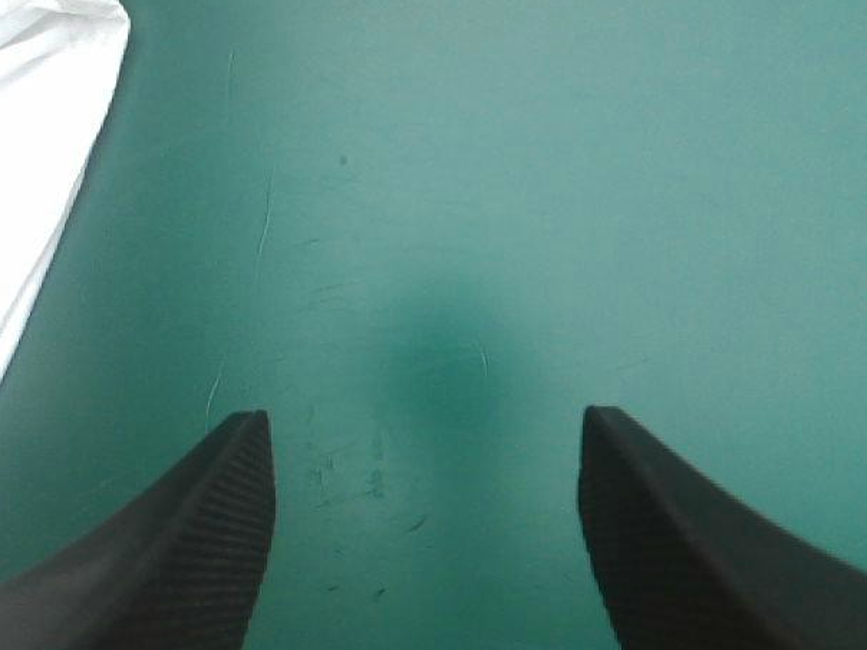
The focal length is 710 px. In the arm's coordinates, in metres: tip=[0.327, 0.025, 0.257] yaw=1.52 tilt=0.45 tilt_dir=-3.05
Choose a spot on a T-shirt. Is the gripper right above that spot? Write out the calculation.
T-shirt: at (12, 149)
Going straight down, the gripper lands at: (438, 385)
Offset right in the picture ≈ -0.184 m
Offset up in the picture ≈ 0.096 m
Picture right, in the arm's axes = (cos(yaw), sin(yaw)) = (cos(1.52), sin(1.52)) = (0.051, 0.999)
Picture up, in the arm's axes = (-sin(yaw), cos(yaw)) = (-0.999, 0.051)
Move = offset right × picture right + offset up × picture up = -0.184 × (0.051, 0.999) + 0.096 × (-0.999, 0.051) = (-0.105, -0.179) m
New position = tip + move = (0.327, 0.025) + (-0.105, -0.179) = (0.222, -0.154) m
Length of the move = √((-0.105)² + (-0.179)²) = 0.208 m
Lined up (within 0.02 m)? 0.208 ≥ 0.02, so no
